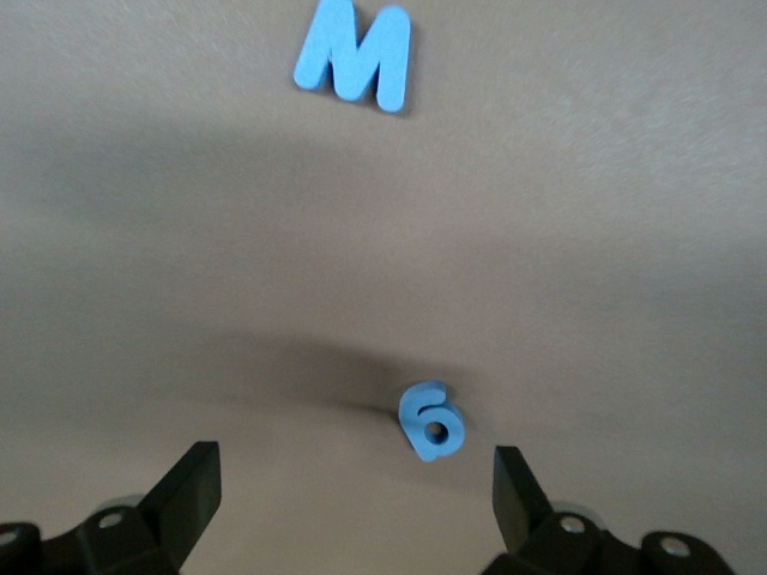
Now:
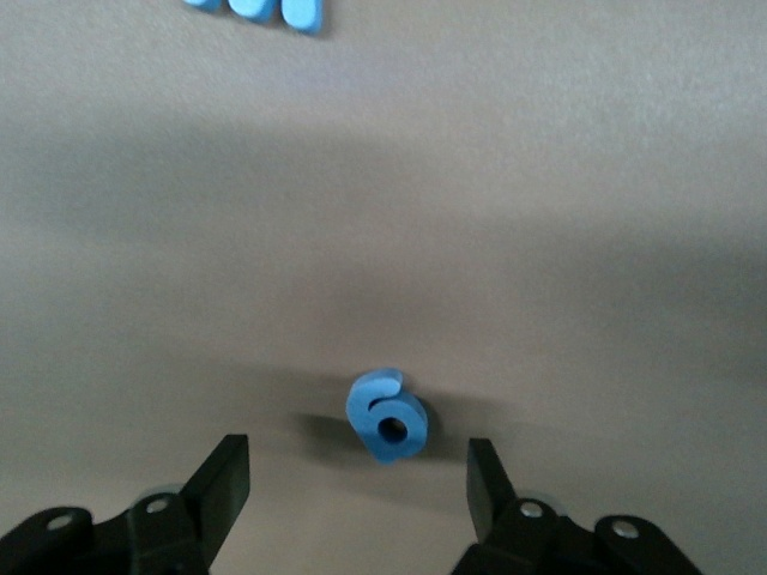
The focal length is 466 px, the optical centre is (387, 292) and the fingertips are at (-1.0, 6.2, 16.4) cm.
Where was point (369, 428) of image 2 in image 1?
[416, 429]
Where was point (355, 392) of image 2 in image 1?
[407, 399]
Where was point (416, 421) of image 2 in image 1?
[457, 425]
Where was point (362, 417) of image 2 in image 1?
[411, 420]
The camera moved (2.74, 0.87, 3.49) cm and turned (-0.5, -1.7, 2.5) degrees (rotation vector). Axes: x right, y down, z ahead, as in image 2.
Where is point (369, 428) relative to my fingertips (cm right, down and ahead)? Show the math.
Same point in image 1: (416, 429)
Lens distortion: small
Corrected for the turn = (416, 429) rotated by (0.5, 1.7, -2.5) degrees = (436, 423)
Shift in x = 436 - 369 = 67 px
Pixels from centre = 436 - 387 = 49 px
Depth = (focal length * move right - pixels from centre * move ahead) / shift = (466 * 2.74 - 49 * 3.49) / 67 = (1276.84 - 171.01) / 67 = 1105.83 / 67 = 16.5 cm
Right of the camera = (x - centre x) * depth / focal length = (369 - 387) * 16.5 / 466 = -0.6 cm
Down from the camera = (y - centre y) * depth / focal length = (428 - 292) * 16.5 / 466 = 4.8 cm
Offset = (right, down, depth) - fingertips = (-0.6, 4.8, 16.5) - (-1.0, 6.2, 16.4) = (0.4, -1.4, 0.1) cm
Between the fingers? maybe
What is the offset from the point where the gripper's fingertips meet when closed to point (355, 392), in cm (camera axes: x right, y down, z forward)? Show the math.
Same point in image 1: (407, 399)
Lens distortion: small
Corrected for the turn = (407, 399) rotated by (0.5, 1.7, -2.5) degrees = (425, 394)
Shift in x = 425 - 355 = 70 px
Pixels from centre = 425 - 387 = 38 px
Depth = (focal length * move right - pixels from centre * move ahead) / shift = (466 * 2.74 - 38 * 3.49) / 70 = (1276.84 - 132.62) / 70 = 1144.22 / 70 = 16.3 cm
Right of the camera = (x - centre x) * depth / focal length = (355 - 387) * 16.3 / 466 = -1.1 cm
Down from the camera = (y - centre y) * depth / focal length = (392 - 292) * 16.3 / 466 = 3.5 cm
Offset = (right, down, depth) - fingertips = (-1.1, 3.5, 16.3) - (-1.0, 6.2, 16.4) = (-0.1, -2.7, -0.1) cm
Between the fingers? no
